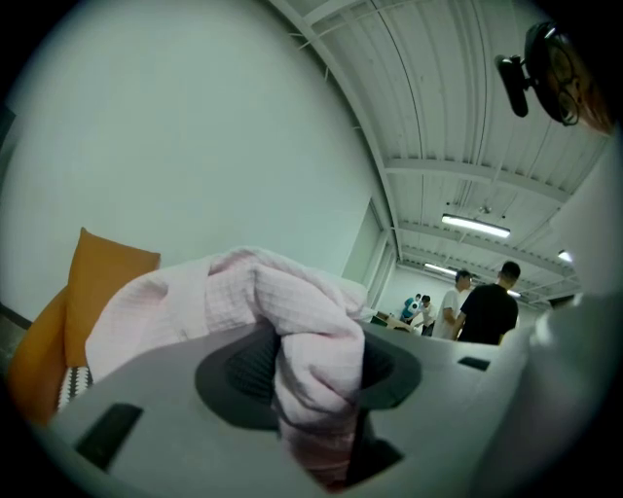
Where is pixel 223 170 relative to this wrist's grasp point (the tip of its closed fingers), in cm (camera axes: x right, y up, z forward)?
(-48.4, 48.0, 56.1)

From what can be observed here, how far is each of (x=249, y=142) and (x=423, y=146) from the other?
6.423 feet

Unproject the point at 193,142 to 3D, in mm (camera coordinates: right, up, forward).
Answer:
(-586, 531, 512)

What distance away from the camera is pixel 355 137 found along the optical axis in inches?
58.46

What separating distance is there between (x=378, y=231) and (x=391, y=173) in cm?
144.7

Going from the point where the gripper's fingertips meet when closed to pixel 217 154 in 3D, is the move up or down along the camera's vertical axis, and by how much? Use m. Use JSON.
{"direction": "up", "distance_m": 0.559}

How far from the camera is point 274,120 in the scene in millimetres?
781

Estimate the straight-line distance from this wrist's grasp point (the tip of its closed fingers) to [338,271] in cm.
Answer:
175.2

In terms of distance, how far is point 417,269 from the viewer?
4.450 m

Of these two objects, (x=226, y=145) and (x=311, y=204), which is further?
(x=311, y=204)

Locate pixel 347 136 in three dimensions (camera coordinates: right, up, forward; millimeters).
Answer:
(393, 1246, 1364)

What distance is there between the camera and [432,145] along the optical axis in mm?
1241

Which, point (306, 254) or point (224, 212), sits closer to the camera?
point (224, 212)

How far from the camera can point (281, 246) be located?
108.4 cm

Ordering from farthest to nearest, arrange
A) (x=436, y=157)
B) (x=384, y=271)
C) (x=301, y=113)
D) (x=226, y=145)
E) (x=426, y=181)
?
(x=384, y=271) > (x=426, y=181) > (x=436, y=157) > (x=301, y=113) > (x=226, y=145)

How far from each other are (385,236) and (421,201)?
116.5 centimetres

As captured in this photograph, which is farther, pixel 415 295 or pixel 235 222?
pixel 415 295

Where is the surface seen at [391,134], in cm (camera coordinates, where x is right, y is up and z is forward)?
(99.3, 141.9, 140.6)

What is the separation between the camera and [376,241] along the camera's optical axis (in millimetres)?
3263

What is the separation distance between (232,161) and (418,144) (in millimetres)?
2045

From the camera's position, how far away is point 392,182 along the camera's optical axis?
7.248ft

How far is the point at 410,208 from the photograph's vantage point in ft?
8.611

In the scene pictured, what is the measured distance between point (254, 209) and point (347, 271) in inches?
77.01

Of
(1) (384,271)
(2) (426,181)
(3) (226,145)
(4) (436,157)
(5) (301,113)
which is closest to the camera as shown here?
(3) (226,145)

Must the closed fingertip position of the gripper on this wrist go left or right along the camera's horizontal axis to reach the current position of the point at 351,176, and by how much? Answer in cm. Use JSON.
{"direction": "right", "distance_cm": 46.8}

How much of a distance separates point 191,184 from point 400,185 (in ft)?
9.107

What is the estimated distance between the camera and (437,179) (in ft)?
5.409
